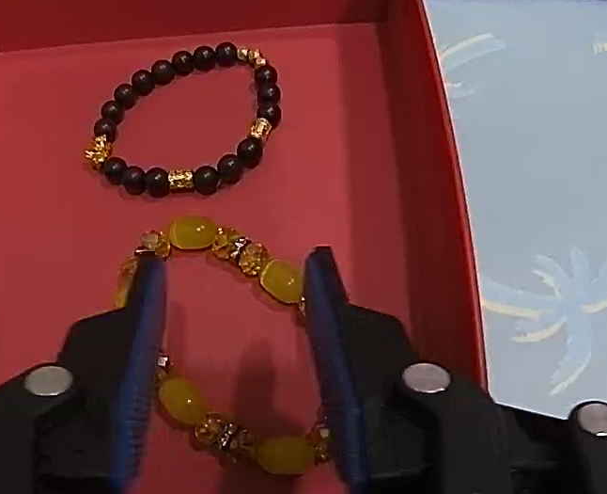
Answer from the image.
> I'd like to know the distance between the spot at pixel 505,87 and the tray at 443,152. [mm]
approximately 79 mm
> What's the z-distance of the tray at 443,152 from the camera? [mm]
approximately 128 mm
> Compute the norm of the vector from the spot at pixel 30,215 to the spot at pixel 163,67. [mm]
approximately 70 mm
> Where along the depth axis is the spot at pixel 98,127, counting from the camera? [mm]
approximately 184 mm
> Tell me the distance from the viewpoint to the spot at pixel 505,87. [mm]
approximately 188 mm
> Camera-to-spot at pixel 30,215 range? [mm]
approximately 177 mm
